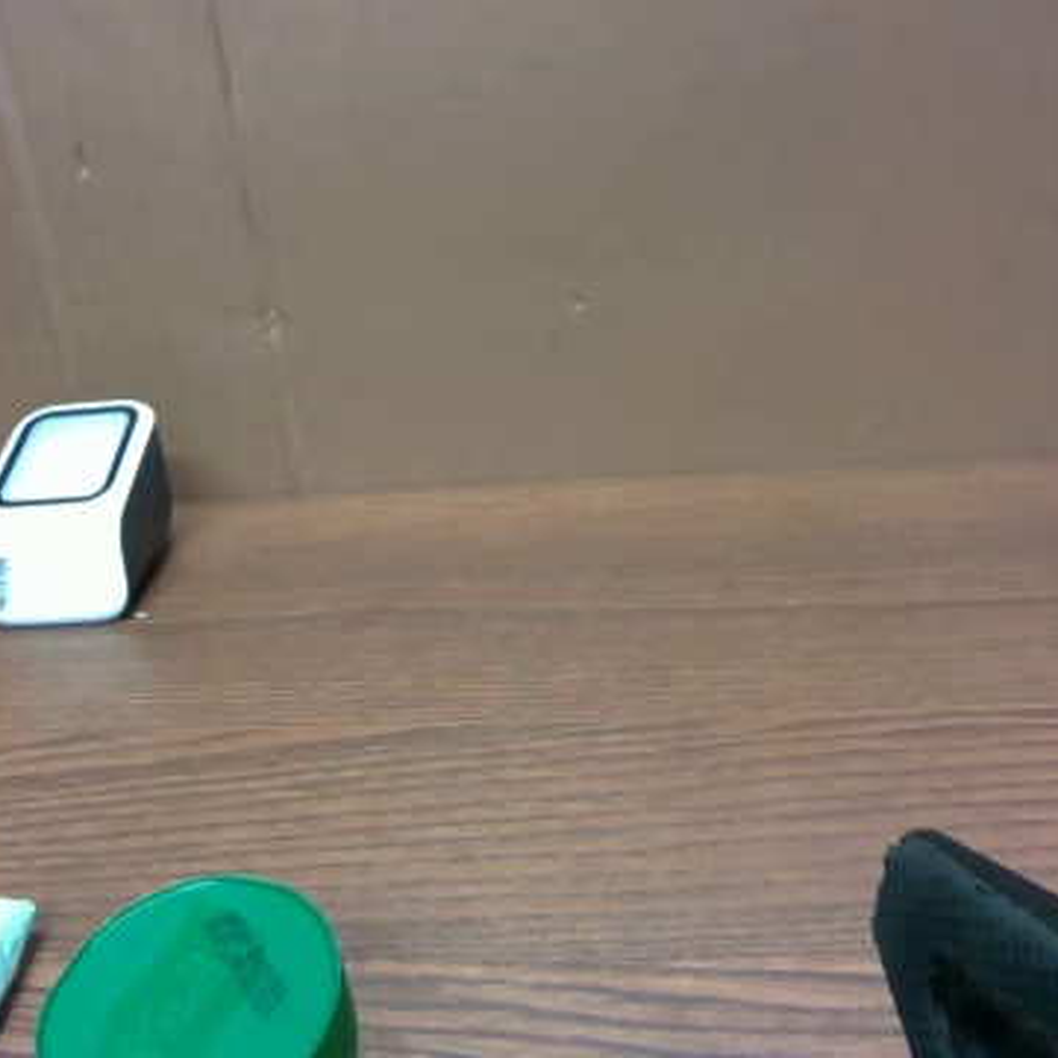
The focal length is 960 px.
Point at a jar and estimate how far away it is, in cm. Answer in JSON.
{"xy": [201, 971], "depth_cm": 20.9}
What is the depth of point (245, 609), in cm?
51.9
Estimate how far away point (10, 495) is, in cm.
52.4
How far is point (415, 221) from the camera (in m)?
0.57
